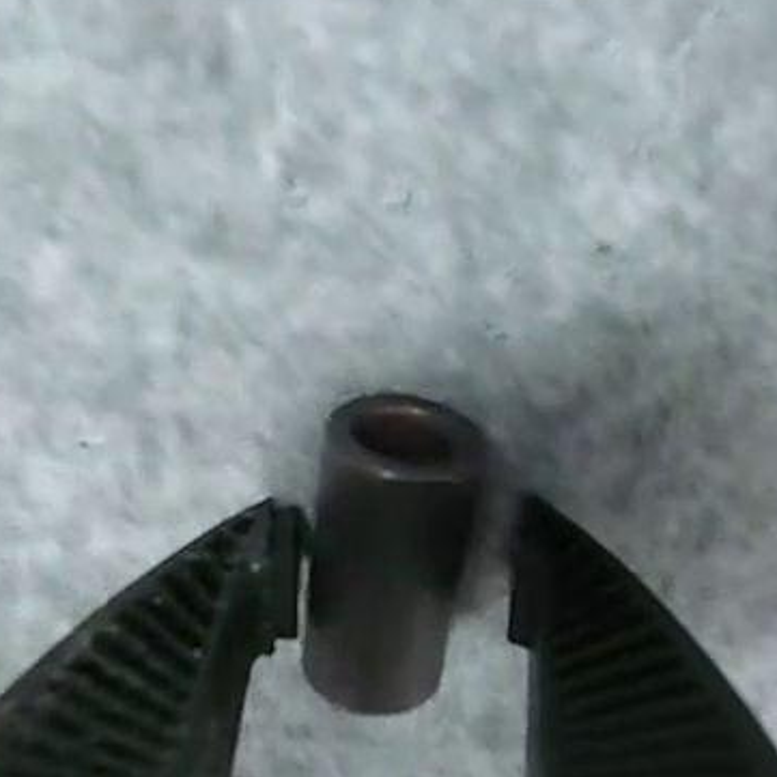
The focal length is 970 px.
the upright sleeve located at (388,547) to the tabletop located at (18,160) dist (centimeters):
6.1
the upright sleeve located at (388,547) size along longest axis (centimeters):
4.3
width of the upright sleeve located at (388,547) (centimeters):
2.0
